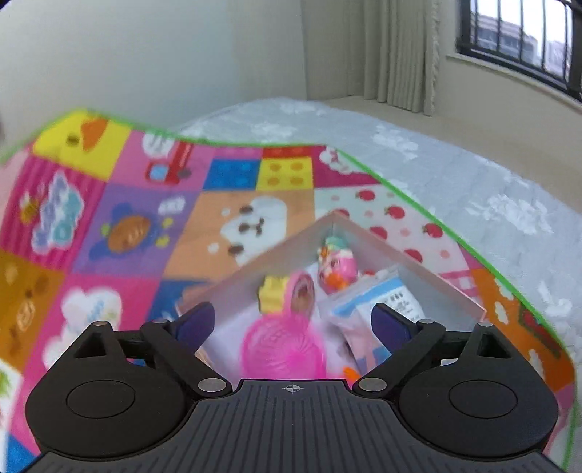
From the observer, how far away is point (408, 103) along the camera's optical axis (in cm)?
127.3

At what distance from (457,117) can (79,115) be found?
162.5 cm

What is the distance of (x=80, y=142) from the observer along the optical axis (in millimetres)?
402

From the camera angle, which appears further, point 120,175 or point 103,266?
point 120,175

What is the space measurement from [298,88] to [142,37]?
2.633 feet

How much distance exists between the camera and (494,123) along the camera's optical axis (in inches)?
39.70

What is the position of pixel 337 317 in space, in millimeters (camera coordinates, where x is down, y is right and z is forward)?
(62, 36, 199)

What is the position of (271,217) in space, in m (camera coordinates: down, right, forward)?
(-0.029, -0.029, 0.403)

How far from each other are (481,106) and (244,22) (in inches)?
48.76

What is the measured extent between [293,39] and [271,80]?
0.25 metres

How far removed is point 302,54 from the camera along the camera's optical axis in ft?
3.67

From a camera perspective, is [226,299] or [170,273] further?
[170,273]

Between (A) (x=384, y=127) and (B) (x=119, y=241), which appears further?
(A) (x=384, y=127)

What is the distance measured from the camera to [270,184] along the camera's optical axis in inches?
18.54

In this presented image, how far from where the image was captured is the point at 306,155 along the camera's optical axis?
51.8 cm

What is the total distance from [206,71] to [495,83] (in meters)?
1.39

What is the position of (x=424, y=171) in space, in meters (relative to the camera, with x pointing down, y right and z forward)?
(-0.131, 0.267, 0.483)

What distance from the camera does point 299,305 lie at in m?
0.24

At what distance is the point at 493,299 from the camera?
0.25 metres

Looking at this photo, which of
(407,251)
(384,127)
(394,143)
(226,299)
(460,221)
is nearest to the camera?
(226,299)

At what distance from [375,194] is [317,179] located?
0.359 ft

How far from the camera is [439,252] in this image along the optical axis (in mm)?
313

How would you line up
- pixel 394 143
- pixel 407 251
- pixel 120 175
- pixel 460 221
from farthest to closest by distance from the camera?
pixel 394 143, pixel 120 175, pixel 460 221, pixel 407 251
